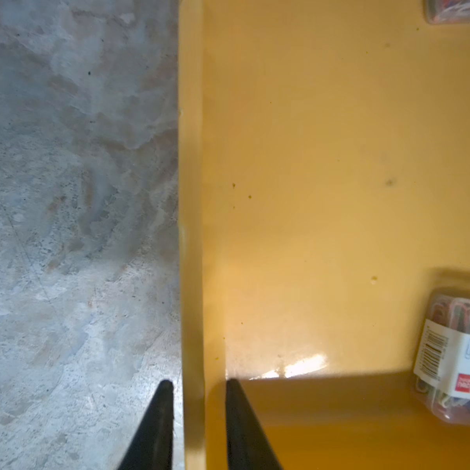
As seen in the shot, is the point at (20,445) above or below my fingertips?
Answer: below
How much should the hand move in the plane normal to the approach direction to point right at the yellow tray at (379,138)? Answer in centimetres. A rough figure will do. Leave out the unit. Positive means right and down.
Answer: [11, -7]
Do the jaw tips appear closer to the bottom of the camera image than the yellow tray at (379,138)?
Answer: yes
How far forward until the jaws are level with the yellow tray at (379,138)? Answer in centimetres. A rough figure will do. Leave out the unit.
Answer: 11
